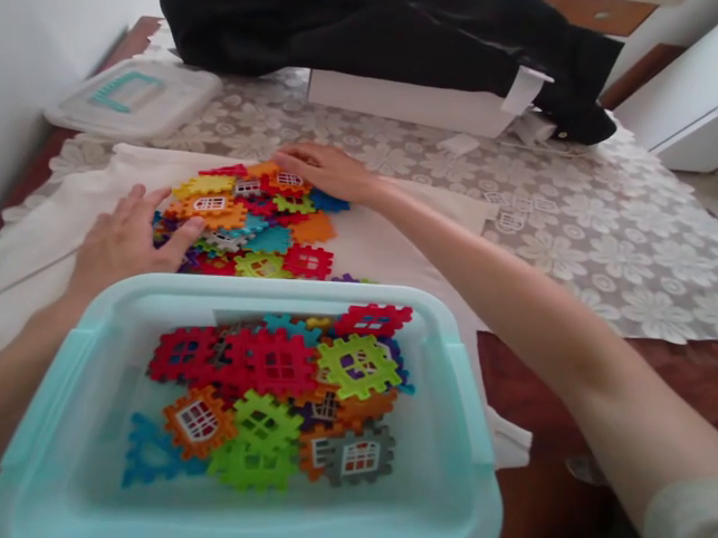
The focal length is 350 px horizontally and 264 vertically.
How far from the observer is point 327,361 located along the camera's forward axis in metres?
0.27

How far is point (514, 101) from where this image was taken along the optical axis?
478 mm

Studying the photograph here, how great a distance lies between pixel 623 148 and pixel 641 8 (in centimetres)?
187.4

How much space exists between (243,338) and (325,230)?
194 millimetres

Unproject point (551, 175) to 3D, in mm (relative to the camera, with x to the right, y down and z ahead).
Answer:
(315, -206, 588)

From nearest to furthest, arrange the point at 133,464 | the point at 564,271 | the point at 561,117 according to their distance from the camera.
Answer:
the point at 133,464 → the point at 564,271 → the point at 561,117

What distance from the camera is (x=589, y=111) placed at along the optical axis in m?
0.56

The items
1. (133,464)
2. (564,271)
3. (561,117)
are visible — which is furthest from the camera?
(561,117)

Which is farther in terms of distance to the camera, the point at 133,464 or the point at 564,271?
the point at 564,271

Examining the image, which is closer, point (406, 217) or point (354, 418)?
point (354, 418)

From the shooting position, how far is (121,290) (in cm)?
22.0

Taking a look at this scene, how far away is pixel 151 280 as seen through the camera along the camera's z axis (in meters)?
0.23

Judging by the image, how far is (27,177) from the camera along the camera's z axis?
0.37 metres

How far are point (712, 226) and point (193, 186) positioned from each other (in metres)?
0.79

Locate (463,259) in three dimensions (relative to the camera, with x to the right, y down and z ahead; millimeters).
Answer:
(91, -13, 327)

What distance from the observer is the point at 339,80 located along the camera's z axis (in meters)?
0.53

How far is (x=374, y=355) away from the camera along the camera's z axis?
291 mm

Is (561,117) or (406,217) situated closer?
(406,217)

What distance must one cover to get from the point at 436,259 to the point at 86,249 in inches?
12.90

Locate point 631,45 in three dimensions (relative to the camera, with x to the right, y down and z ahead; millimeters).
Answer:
(1521, -1645, 1866)

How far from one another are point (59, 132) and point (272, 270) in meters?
0.39

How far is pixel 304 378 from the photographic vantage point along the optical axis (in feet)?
0.89

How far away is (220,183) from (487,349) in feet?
1.21
